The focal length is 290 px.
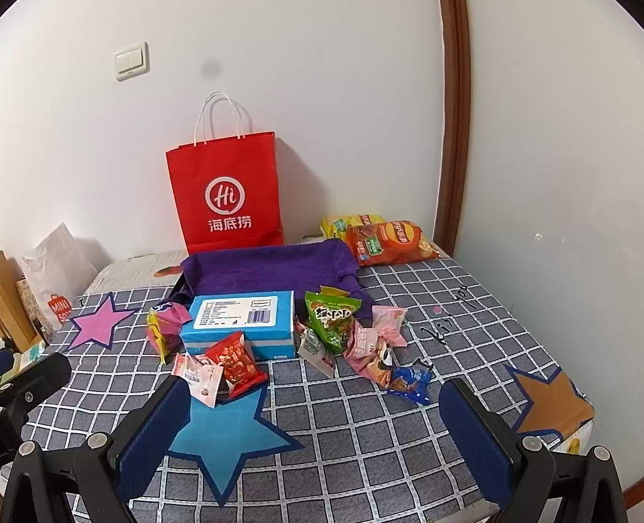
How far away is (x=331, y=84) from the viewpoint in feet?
2.011

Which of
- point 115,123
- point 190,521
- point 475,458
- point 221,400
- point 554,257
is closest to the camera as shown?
point 475,458

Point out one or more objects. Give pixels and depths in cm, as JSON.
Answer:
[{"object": "green packet", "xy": [331, 323], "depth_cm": 35.6}, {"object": "white-pink packet", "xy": [200, 380], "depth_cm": 32.0}, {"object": "blue box", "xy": [243, 321], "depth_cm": 37.4}, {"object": "purple cloth tray", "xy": [262, 271], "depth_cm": 59.6}, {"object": "red packet", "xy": [236, 361], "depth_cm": 33.8}]

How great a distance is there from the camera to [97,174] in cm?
57.9

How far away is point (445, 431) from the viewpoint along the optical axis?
10.60 inches

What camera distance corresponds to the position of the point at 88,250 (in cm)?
66.4

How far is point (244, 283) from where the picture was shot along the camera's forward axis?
55.9cm

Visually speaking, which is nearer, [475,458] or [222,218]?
[475,458]

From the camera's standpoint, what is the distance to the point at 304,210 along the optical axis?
2.504 feet

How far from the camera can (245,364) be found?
341 millimetres

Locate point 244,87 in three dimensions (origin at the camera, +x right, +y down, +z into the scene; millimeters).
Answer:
(-174, -407, 577)

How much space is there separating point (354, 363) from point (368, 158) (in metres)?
0.549

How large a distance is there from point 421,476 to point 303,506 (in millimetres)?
124

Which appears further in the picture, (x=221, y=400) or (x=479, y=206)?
(x=479, y=206)

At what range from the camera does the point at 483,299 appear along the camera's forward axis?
49.9 cm

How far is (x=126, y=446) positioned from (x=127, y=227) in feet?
2.593

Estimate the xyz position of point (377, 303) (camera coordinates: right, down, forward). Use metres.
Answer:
(0.092, 0.068, 0.470)

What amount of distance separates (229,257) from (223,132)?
0.301 meters
